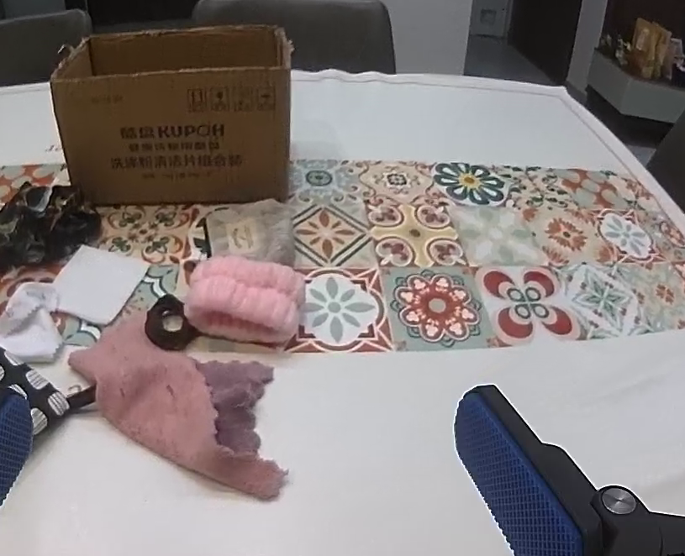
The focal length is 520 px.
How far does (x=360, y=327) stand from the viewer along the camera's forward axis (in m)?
0.426

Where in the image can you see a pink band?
[245,300]

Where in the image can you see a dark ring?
[170, 322]

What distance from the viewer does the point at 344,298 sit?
448mm

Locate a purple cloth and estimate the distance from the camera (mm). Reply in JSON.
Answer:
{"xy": [235, 388], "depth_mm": 351}

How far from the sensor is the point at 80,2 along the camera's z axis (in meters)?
1.430

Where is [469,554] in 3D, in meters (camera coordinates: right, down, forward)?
(0.089, 0.177, 0.295)

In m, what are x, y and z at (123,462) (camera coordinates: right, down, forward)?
(-0.143, 0.129, 0.314)

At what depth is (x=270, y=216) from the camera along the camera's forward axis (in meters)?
0.492

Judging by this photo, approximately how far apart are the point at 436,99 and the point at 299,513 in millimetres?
664

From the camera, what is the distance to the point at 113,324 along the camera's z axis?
400 millimetres

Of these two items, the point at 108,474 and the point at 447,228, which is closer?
the point at 108,474

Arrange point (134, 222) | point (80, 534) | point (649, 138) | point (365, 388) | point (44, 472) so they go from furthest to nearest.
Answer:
point (649, 138) > point (134, 222) > point (365, 388) > point (44, 472) > point (80, 534)

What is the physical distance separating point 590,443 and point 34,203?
1.727 feet

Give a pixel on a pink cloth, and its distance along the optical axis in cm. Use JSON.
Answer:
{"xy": [167, 396], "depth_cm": 34.6}

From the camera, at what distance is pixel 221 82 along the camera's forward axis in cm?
43.3

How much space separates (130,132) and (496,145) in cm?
47.8

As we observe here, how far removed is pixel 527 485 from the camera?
0.276 ft

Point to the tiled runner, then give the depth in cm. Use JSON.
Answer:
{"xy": [487, 241], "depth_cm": 52.6}

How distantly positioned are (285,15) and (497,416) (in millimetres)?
902

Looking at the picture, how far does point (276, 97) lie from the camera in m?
0.453

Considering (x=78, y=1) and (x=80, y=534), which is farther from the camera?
(x=78, y=1)
